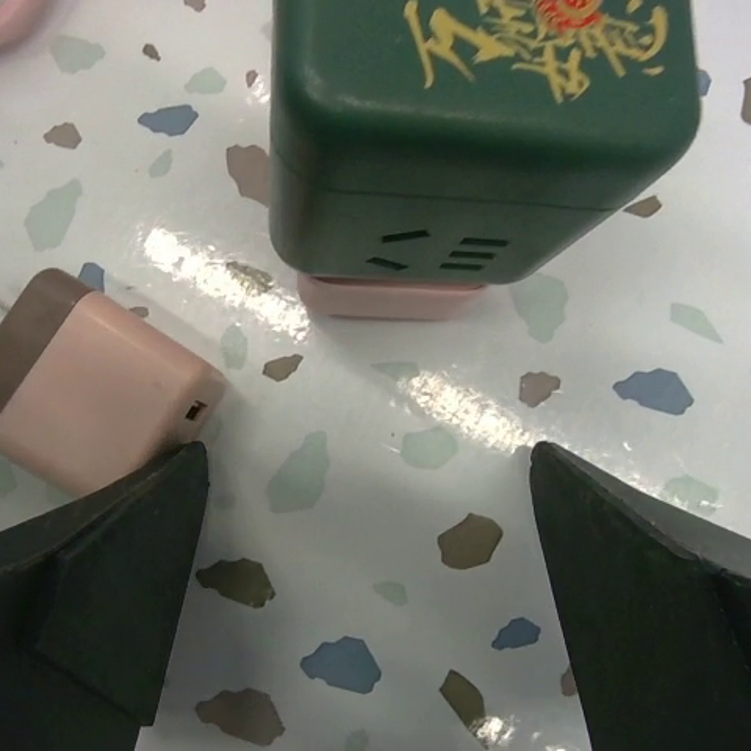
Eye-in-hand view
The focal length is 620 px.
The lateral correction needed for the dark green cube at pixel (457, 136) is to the right.
